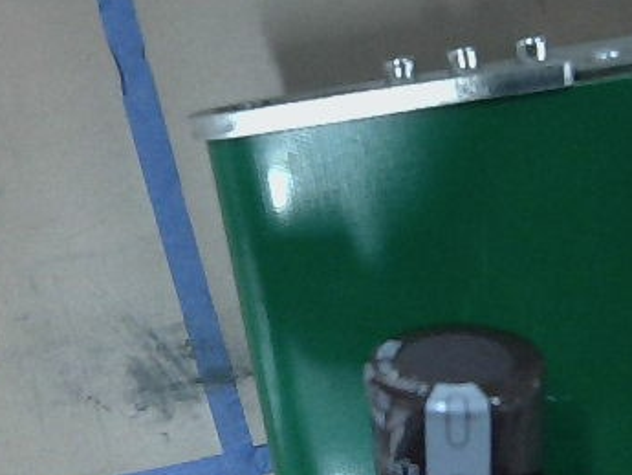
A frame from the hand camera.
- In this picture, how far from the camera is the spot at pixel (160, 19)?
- Approximately 247 mm.
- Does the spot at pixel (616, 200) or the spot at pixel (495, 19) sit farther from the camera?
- The spot at pixel (495, 19) is the more distant one.
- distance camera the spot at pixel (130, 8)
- Its depth is about 247 mm.
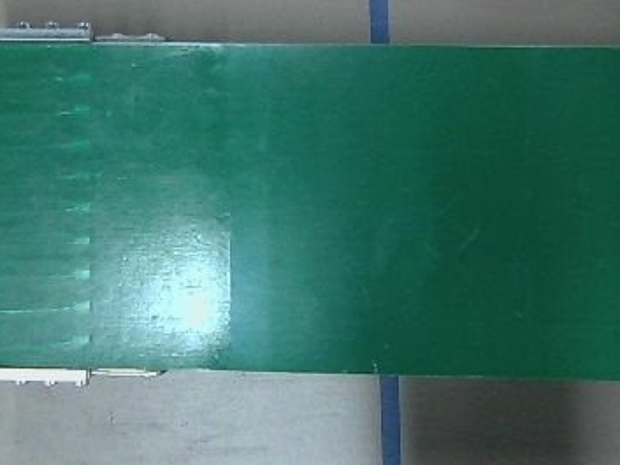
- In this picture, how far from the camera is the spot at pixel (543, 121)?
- Approximately 362 mm.
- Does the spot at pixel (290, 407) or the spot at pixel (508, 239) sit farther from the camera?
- The spot at pixel (290, 407) is the more distant one.
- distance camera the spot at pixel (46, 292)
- Its depth is about 383 mm.
